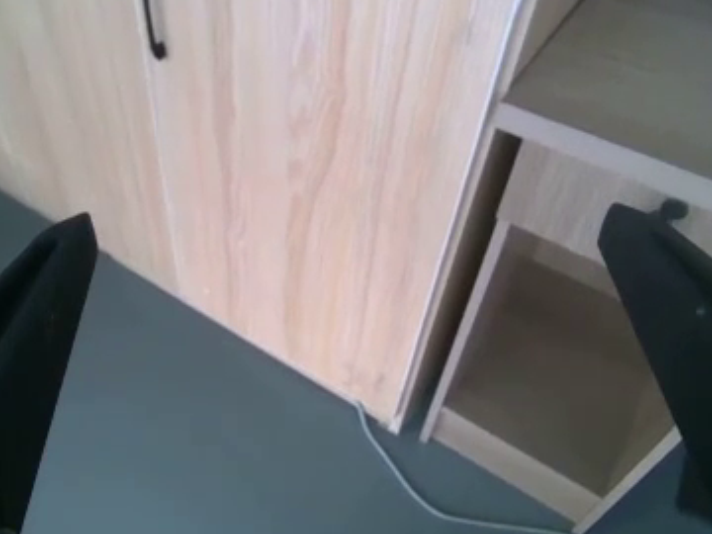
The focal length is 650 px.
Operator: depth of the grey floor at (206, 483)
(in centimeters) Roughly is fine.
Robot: About 98 cm.
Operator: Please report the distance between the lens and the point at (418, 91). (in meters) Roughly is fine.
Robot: Somewhere near 0.61 m.
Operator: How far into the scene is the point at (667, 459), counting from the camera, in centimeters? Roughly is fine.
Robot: I'd say 109 cm.
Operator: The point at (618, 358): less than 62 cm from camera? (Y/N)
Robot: N
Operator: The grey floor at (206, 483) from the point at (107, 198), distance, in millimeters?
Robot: The distance is about 473 mm.
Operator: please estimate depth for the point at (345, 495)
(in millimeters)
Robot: The camera is 998 mm from the point at (345, 495).
